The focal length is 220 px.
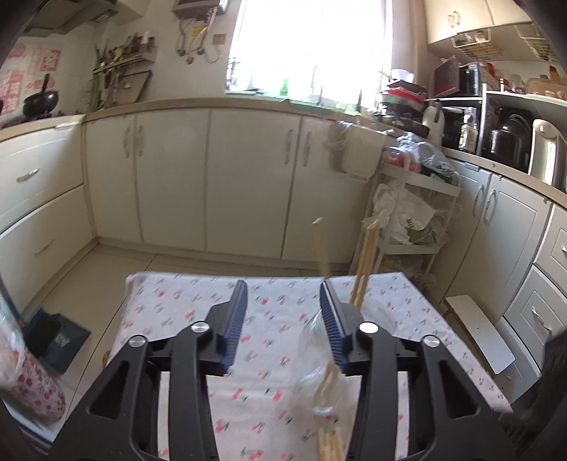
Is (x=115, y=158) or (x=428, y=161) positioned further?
(x=115, y=158)

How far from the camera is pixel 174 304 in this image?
27.6 centimetres

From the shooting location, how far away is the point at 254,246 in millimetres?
1042

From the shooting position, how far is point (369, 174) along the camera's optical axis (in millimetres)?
781

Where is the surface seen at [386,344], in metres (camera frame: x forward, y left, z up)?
(0.063, -0.037, -0.040)

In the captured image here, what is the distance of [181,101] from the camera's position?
0.721 metres

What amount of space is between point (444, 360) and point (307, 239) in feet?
3.226

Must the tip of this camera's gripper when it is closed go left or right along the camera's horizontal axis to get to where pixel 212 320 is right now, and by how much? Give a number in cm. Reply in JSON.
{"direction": "left", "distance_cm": 2.8}

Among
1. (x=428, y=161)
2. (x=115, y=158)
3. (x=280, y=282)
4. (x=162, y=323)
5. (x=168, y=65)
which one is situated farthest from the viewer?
(x=168, y=65)

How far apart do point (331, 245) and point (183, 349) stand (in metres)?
1.017

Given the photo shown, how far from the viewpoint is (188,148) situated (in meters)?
0.815

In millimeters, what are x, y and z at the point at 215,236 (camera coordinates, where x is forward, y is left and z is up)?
(1007, 315, -26)

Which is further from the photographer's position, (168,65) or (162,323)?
(168,65)

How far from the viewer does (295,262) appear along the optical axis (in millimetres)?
1096

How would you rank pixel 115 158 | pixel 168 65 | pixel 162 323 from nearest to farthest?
pixel 162 323, pixel 115 158, pixel 168 65

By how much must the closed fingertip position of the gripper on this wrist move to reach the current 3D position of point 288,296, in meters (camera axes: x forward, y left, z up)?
(0.206, -0.010, -0.069)

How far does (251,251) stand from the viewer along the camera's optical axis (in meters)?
1.053

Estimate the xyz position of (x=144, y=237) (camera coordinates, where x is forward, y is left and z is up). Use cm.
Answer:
(98.7, 72.4, -3.4)

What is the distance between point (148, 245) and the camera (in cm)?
101.0

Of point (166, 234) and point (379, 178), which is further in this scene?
point (166, 234)

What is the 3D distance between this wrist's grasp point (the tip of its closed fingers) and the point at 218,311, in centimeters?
5.2

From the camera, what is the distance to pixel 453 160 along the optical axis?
0.775 meters

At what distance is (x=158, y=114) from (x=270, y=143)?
0.516m

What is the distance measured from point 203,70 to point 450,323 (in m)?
1.845

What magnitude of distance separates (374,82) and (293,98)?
628 mm

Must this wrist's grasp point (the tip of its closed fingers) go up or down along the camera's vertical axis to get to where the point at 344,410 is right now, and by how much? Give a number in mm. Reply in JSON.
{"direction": "down", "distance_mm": 159}

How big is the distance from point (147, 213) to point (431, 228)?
4.229 ft
